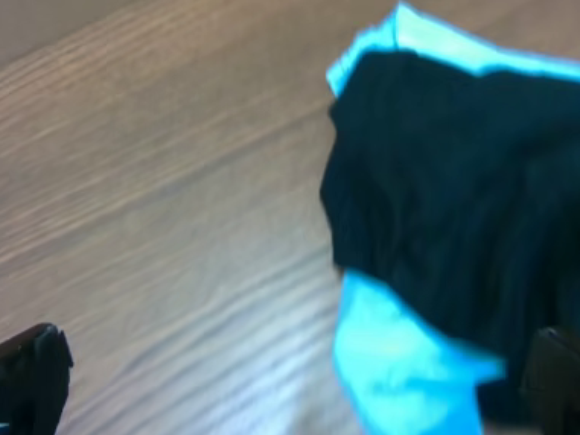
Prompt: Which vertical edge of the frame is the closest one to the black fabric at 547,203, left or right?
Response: Right

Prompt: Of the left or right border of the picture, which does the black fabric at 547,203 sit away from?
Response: Left

